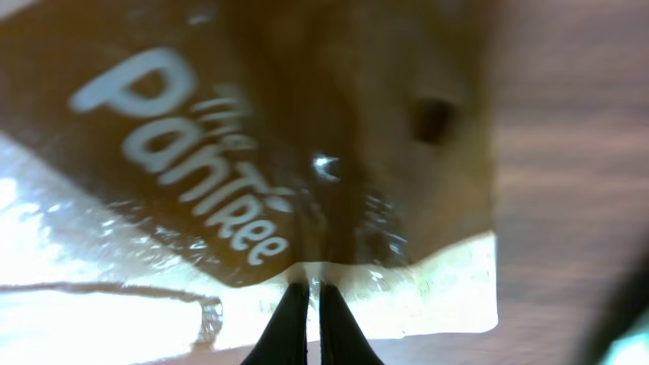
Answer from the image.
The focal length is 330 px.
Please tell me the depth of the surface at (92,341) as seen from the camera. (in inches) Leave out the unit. 4.5
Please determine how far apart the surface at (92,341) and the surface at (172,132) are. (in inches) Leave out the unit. 3.8
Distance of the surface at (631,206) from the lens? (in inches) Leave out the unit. 2.7
